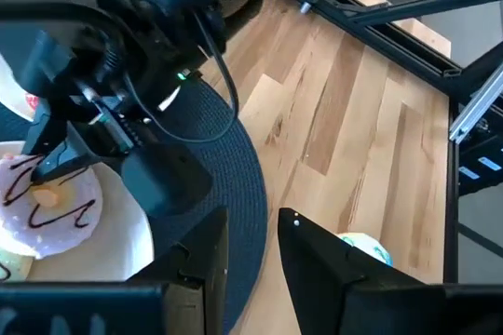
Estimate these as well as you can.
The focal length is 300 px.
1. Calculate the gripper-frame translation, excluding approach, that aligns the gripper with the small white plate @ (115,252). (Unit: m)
Left 0.107m / down 0.095m.
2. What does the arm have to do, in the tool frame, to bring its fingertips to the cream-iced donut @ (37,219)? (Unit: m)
Left 0.145m / down 0.047m / forward 0.086m.
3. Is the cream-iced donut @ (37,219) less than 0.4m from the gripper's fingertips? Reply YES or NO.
YES.
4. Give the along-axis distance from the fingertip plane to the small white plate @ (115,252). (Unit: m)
0.116m.
